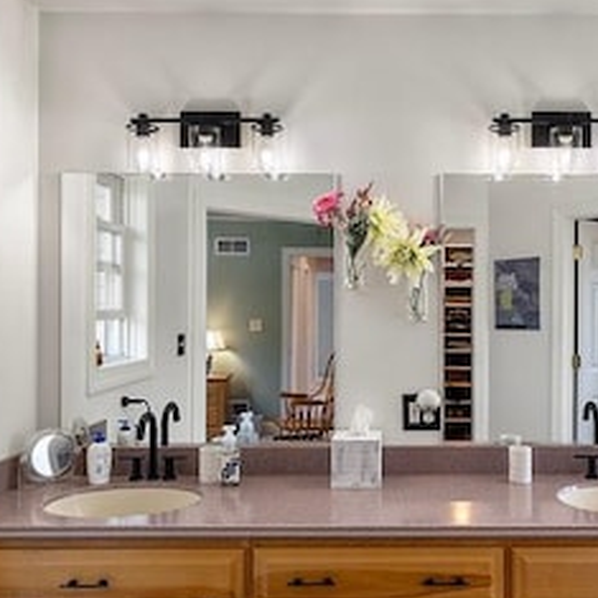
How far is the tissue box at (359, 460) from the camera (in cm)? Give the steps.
Opposite edges: (354, 432), (354, 489)
Physical size ≈ 17.6 cm
Apparent size = 489 - 432 = 57 px
Focal length ≈ 760 px
Depth = focal length × physical size / apparent size = 760 × 17.6 / 57 = 234.7 cm
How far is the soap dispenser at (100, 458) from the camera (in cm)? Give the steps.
Opposite edges: (99, 424), (99, 485)
Physical size ≈ 18.7 cm
Apparent size = 485 - 424 = 61 px
Depth = focal length × physical size / apparent size = 760 × 18.7 / 61 = 233.0 cm
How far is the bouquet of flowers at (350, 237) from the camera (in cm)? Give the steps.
Opposite edges: (357, 188), (356, 286)
Physical size ≈ 32.6 cm
Apparent size = √((357 - 356)² + (286 - 188)²) = 98 px
Depth = focal length × physical size / apparent size = 760 × 32.6 / 98 = 252.8 cm
